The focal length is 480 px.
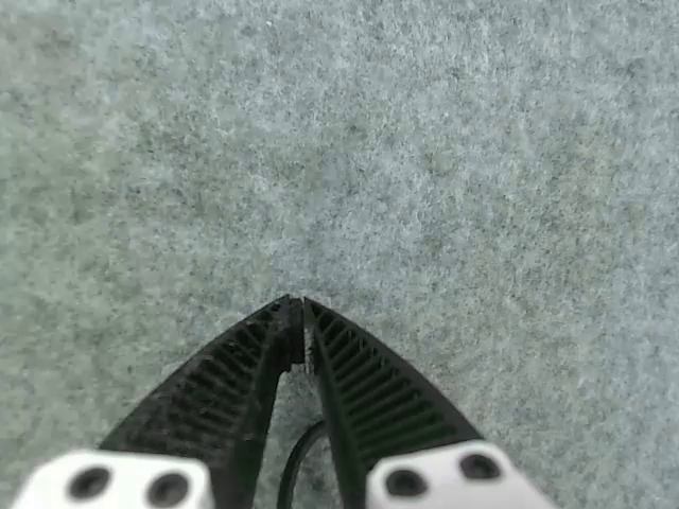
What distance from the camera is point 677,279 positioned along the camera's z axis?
5.74 inches

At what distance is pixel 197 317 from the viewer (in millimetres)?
132

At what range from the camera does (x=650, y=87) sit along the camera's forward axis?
0.15m

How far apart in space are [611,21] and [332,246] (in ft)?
0.36

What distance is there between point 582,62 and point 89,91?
144 mm

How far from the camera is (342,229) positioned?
138 mm

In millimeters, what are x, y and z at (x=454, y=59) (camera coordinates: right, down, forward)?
(36, -56, 144)

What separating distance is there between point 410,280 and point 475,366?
3.1 cm

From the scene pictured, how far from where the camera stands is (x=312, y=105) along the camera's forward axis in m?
0.14

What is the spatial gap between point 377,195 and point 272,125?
36 millimetres

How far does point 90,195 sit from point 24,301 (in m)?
0.03

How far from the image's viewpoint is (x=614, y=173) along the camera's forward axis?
14.8 centimetres

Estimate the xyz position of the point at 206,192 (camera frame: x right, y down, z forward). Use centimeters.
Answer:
(-3.5, -1.6, 13.4)

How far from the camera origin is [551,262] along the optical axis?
0.14 m

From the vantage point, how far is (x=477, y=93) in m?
0.14

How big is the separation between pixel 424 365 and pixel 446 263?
0.03 meters

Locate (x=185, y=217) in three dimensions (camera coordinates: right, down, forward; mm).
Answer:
(-41, -8, 133)

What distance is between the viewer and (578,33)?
14.8 centimetres
